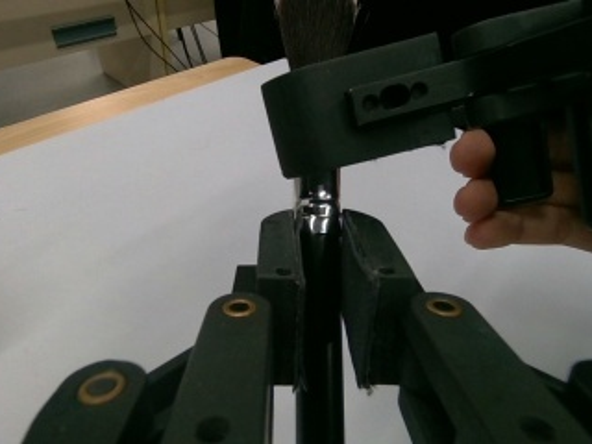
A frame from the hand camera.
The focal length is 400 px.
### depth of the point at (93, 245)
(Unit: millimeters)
It's roughly 281 millimeters from the lens.

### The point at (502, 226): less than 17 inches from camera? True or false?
true

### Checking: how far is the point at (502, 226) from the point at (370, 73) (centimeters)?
12.1 centimeters or so.

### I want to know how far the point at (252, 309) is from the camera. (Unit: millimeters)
About 66 millimeters from the camera.

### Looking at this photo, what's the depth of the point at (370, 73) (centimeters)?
Approximately 7.6 centimeters.

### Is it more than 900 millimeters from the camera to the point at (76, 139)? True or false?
false

